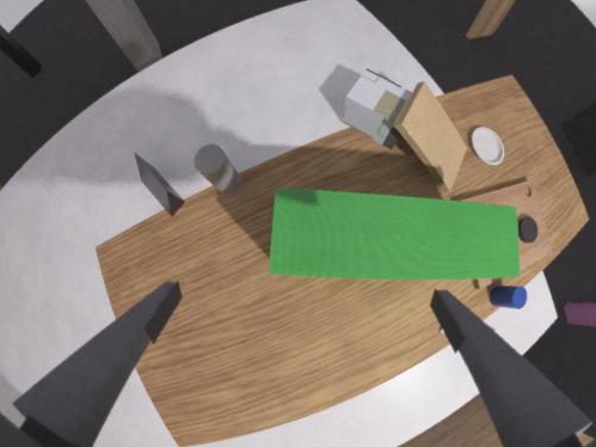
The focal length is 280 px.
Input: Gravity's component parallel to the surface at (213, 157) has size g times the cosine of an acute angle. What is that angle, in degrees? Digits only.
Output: 90
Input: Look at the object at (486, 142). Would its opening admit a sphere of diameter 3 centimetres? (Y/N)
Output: Y
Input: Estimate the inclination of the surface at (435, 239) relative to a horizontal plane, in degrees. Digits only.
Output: 0
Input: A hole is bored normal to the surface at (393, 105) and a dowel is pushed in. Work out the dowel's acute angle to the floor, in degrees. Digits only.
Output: 90
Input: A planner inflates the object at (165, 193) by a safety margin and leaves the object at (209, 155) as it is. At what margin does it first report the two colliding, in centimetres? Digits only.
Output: 4
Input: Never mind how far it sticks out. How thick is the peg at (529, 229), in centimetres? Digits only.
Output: 3
